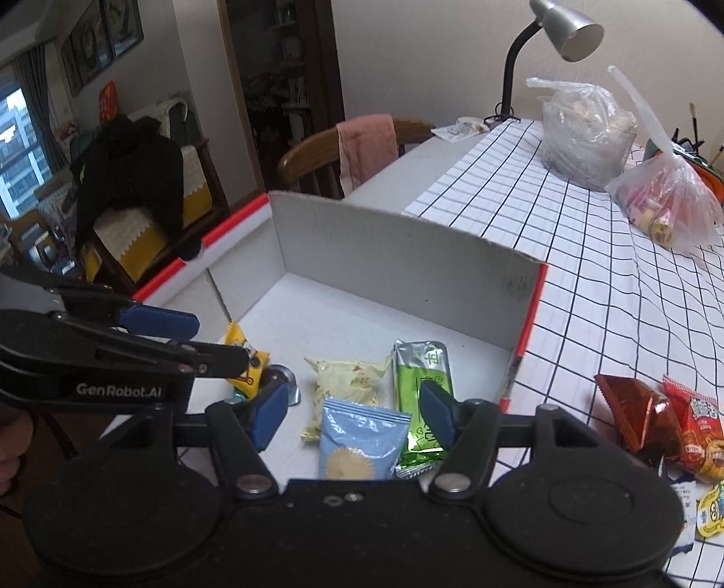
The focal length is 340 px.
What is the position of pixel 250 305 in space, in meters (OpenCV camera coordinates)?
(-0.117, -0.003, 0.364)

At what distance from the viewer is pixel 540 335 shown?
30.5 cm

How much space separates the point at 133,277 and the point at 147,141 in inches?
27.84

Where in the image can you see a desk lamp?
[561,32]

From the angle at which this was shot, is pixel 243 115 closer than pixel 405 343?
No

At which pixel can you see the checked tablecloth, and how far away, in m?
(588,281), 0.348 m

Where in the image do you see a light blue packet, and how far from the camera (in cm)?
(362, 436), 21.6 cm

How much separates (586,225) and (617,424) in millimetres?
368

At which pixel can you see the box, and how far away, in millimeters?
[407, 244], 285 millimeters

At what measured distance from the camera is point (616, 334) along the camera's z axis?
28.9cm

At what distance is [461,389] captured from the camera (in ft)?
0.902

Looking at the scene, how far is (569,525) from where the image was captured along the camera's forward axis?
0.039 meters

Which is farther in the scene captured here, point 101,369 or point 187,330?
point 187,330

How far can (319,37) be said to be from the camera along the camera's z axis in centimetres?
195.4

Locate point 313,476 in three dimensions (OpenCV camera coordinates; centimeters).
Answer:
(-3.2, 12.9, 23.4)

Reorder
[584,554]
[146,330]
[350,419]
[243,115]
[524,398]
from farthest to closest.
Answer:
[243,115], [524,398], [350,419], [146,330], [584,554]

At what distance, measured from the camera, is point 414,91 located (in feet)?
3.096

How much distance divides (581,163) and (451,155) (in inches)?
10.74

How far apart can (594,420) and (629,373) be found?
0.257 feet

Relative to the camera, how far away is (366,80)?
1.004 m

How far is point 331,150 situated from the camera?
29.58 inches
